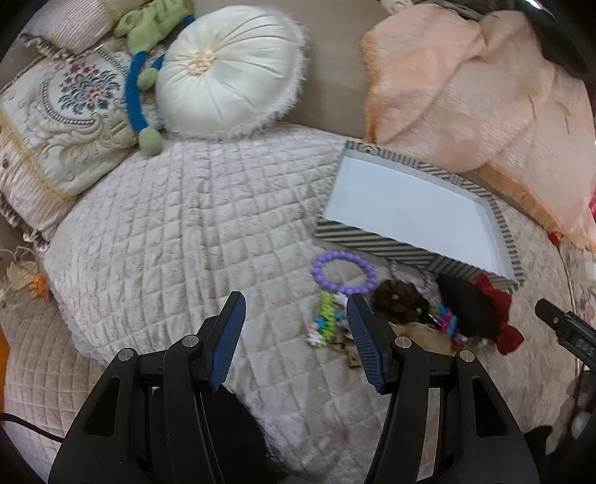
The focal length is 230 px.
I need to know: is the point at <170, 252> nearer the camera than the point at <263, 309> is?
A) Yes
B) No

B)

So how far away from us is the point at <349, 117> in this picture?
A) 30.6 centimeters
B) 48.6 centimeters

B)

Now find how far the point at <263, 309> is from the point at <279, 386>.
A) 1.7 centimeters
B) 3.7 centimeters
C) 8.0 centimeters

C)

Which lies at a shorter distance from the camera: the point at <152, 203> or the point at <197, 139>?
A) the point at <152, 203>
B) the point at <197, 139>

A)

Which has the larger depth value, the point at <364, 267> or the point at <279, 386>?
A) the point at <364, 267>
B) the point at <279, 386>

A)

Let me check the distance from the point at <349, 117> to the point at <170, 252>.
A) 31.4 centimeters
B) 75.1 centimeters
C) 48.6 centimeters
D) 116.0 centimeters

C)

